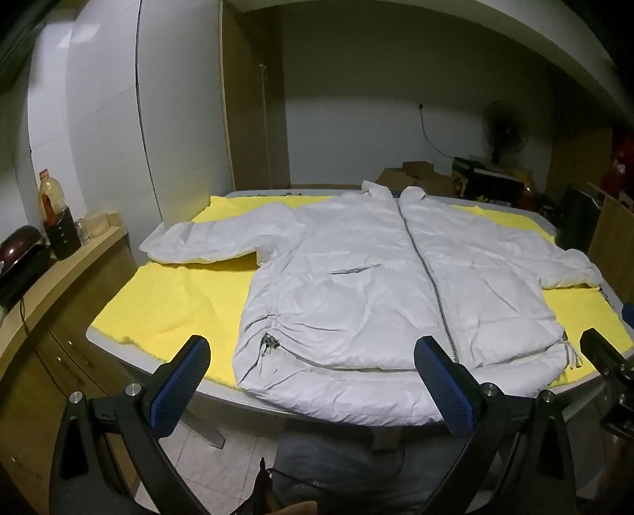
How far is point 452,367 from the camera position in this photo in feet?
0.257

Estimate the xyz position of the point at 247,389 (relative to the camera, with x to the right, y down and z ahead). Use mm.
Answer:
(-82, 151, 266)

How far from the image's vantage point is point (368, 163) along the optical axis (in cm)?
202.7

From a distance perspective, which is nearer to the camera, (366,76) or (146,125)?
(146,125)

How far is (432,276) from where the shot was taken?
1.379 feet

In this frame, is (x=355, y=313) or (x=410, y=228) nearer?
(x=355, y=313)

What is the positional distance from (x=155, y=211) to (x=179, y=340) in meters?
0.471

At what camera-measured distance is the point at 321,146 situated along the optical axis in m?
2.025

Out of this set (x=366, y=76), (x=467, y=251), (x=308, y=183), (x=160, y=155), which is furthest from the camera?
(x=308, y=183)

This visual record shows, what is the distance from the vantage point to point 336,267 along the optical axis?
459mm

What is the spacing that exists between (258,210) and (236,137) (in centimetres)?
62.1

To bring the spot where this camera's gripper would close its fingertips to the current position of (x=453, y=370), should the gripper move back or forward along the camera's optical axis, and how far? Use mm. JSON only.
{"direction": "back", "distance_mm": 54}

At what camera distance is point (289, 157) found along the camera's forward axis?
2.140 meters

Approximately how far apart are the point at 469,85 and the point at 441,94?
311mm

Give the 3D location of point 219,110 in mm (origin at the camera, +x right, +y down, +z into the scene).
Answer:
(-411, -677, 840)

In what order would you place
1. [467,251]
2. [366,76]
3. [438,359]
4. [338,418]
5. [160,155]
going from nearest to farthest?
[438,359] < [338,418] < [467,251] < [160,155] < [366,76]

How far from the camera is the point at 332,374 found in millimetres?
277

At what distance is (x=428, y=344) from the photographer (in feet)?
0.317

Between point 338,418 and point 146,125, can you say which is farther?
point 146,125

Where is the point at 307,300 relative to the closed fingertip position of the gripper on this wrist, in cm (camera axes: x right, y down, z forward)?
(-1.1, 2.0, 25.5)

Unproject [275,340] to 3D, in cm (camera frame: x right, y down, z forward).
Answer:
(-5.4, 10.1, 32.4)

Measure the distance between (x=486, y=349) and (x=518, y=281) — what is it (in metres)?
0.193

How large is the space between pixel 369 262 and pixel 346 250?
66mm

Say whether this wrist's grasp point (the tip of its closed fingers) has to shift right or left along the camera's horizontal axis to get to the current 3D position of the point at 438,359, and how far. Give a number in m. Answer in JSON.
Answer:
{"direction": "right", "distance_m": 0.051}

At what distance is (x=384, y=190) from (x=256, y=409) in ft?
2.349

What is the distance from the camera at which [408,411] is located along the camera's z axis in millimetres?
221

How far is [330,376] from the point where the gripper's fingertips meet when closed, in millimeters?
173
